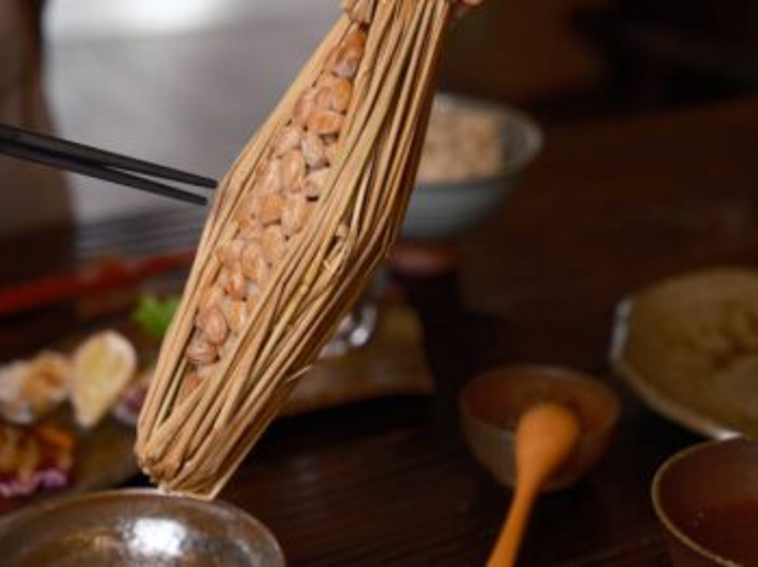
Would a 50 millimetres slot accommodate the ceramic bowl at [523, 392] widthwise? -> No.
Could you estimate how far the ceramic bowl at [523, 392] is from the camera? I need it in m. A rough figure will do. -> 1.12
